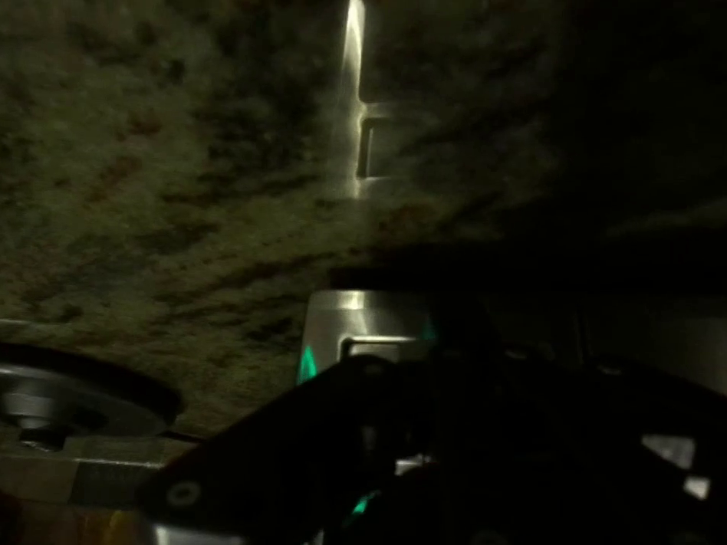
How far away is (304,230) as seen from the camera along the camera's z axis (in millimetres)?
191

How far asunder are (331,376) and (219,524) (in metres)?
0.040

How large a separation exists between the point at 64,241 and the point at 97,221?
0.96 inches

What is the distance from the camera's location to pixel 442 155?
154mm

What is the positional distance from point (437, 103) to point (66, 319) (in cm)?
22.4

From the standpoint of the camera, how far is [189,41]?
126mm

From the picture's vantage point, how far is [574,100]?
135 mm

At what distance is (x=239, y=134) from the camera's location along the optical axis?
5.96 inches

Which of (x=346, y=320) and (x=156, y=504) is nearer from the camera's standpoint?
(x=156, y=504)

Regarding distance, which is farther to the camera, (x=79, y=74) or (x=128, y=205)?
(x=128, y=205)

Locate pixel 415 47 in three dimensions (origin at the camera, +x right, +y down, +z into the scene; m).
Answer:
(0.011, -0.049, 0.124)

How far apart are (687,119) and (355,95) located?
0.080 metres

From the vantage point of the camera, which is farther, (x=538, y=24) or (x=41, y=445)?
(x=41, y=445)

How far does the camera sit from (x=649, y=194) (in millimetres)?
163

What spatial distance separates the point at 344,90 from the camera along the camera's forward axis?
136 millimetres

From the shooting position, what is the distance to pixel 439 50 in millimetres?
124

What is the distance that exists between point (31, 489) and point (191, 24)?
0.696m

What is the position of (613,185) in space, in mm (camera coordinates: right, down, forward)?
(70, -25, 161)

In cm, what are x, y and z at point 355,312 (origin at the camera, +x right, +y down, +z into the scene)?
(-0.3, 1.3, 18.7)

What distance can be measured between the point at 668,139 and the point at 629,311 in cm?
6.4

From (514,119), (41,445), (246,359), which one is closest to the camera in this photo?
(514,119)

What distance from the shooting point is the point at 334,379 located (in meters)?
0.116

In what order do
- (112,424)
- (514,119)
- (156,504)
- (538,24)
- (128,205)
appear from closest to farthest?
(156,504), (538,24), (514,119), (128,205), (112,424)
